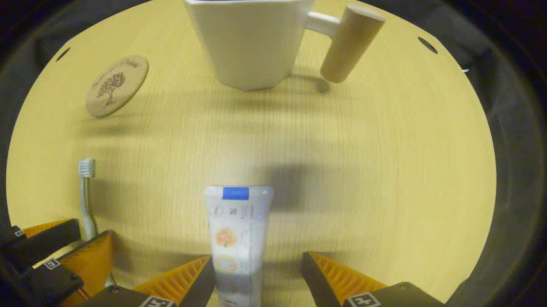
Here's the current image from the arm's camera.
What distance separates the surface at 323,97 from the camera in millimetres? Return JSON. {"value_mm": 162}
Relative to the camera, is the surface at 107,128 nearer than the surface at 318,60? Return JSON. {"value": true}
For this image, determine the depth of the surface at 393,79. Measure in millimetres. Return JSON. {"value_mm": 181}
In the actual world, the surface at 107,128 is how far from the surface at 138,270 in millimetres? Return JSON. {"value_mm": 156}
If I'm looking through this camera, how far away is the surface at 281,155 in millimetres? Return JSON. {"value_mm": 146}
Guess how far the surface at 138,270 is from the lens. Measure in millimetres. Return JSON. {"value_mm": 110}
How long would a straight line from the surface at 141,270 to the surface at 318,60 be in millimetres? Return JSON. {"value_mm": 278}
